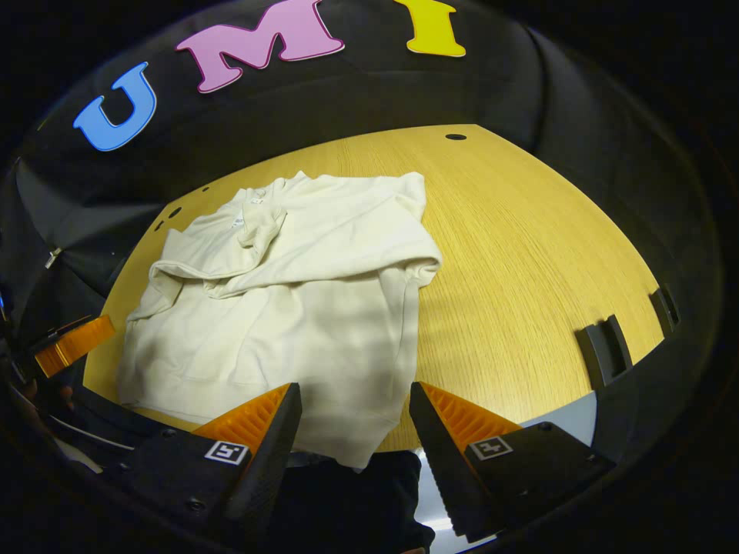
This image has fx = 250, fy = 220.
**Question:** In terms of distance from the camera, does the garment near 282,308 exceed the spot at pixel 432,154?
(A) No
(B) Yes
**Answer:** (A) No

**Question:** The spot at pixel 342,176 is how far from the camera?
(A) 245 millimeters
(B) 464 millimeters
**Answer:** (B) 464 millimeters

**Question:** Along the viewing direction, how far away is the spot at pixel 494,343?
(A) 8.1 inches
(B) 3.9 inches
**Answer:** (A) 8.1 inches

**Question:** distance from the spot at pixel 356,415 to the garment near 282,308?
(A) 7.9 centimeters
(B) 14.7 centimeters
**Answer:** (B) 14.7 centimeters

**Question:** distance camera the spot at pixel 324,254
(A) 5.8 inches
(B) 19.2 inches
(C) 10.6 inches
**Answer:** (C) 10.6 inches

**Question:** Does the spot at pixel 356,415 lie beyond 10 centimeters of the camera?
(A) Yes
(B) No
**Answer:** (A) Yes

